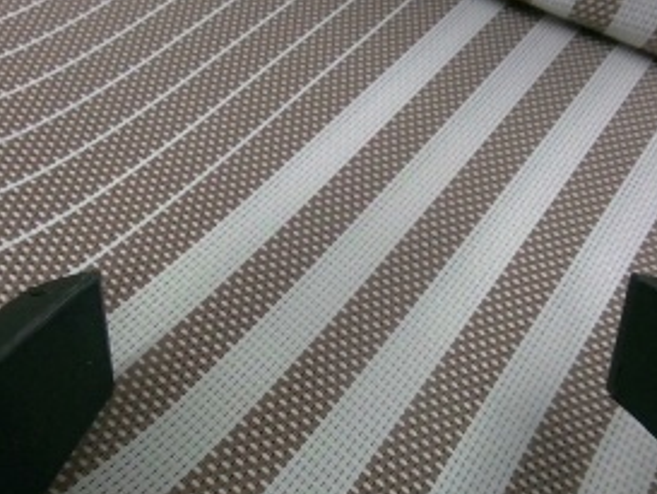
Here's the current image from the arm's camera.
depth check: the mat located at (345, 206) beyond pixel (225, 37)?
No.

